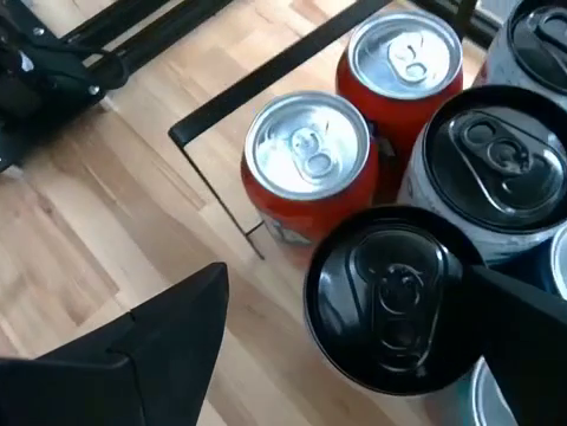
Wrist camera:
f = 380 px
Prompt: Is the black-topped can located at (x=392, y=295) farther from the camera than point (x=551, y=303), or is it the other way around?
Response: the black-topped can located at (x=392, y=295)

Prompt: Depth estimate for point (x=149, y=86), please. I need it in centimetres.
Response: ~40.3 cm

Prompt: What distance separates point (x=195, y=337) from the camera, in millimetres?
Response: ~83 mm

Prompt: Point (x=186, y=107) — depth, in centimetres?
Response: ~38.8 cm

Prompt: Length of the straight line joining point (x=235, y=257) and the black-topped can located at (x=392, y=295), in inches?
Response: ~9.0 in

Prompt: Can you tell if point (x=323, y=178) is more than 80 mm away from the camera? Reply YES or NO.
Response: YES

